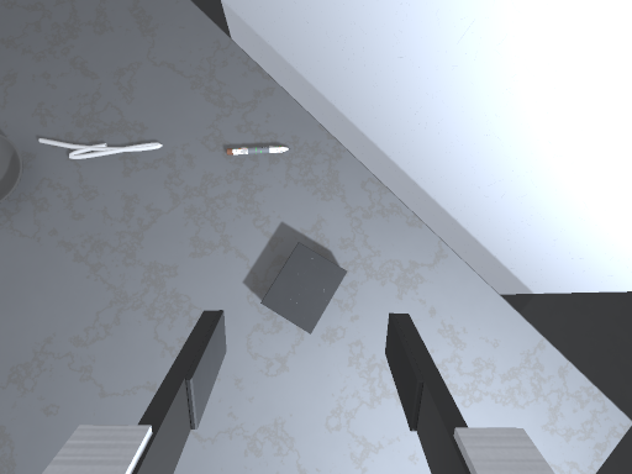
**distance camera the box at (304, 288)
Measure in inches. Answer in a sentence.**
The box at (304, 288) lies at roughly 16.8 in from the camera.

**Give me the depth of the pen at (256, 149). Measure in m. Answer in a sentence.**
From the viewpoint of this photo, the pen at (256, 149) is 0.488 m away.

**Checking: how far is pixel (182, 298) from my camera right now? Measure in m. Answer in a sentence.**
The estimated depth of pixel (182, 298) from the camera is 0.456 m.

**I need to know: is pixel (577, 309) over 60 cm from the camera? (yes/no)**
Yes

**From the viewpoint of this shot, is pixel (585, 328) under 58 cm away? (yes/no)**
No

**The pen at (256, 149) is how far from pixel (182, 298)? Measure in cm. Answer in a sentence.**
Measured in 3D, the distance from pixel (182, 298) to the pen at (256, 149) is 22.9 cm.

